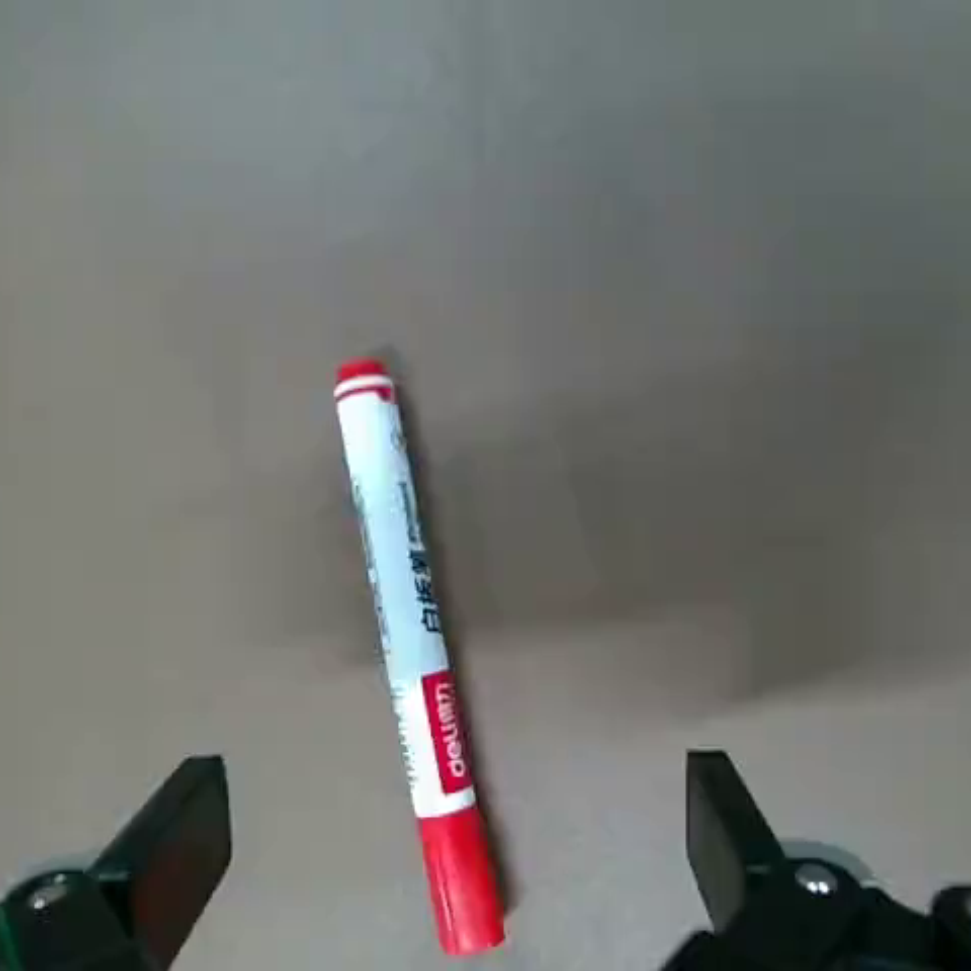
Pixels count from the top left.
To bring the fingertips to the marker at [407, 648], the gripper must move 0.016 m left, 0.012 m up and 0.036 m forward.
